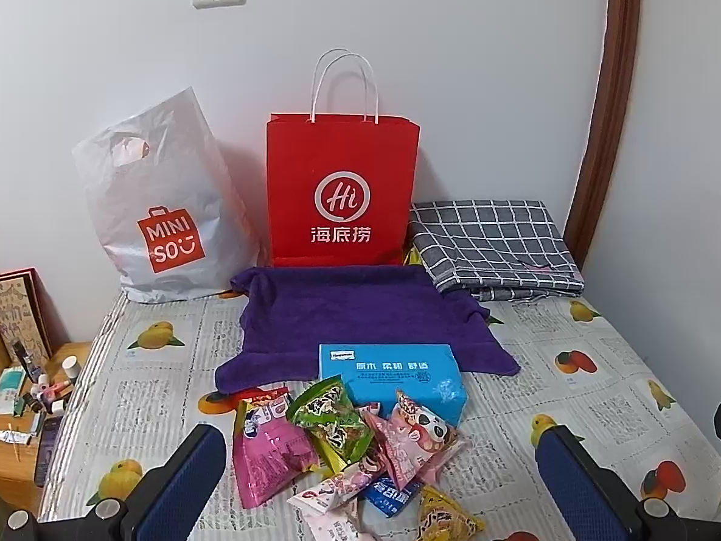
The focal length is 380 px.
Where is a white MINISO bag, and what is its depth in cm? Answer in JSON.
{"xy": [163, 201], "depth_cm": 43.6}
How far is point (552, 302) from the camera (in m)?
0.662
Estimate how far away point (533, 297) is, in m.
0.653
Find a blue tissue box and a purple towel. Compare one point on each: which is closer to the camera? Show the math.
Blue tissue box: pixel (373, 369), depth ≈ 39.6 cm
Purple towel: pixel (299, 308), depth ≈ 56.1 cm
Depths: 39.6 < 56.1
Closer: blue tissue box
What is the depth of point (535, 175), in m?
0.733
